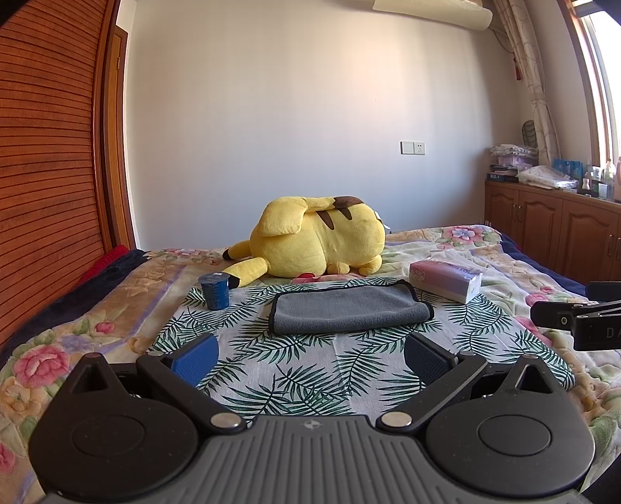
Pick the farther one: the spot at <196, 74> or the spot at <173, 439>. the spot at <196, 74>
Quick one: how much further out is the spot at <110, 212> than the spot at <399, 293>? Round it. 0.2 meters
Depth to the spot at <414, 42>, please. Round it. 1.4 meters
